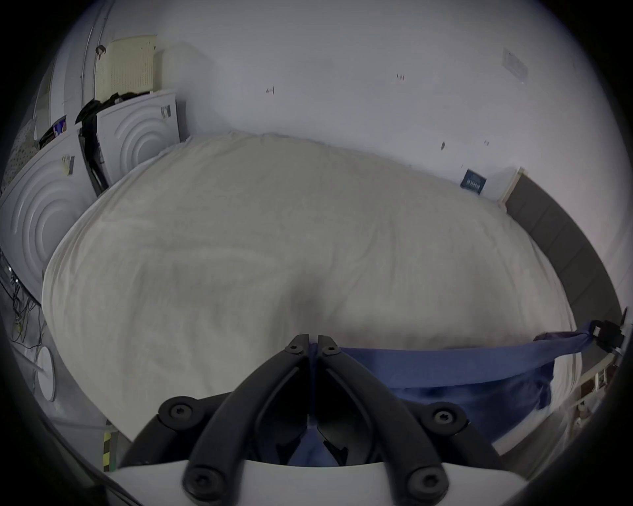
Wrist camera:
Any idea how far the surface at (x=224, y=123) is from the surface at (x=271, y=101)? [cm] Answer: About 34.5 cm, straight-line.
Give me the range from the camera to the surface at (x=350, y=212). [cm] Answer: Around 40.7 cm.
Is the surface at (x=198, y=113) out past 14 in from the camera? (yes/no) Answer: Yes
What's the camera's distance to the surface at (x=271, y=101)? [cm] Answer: It's about 78.1 cm away.
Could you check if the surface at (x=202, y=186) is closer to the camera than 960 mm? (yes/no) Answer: Yes
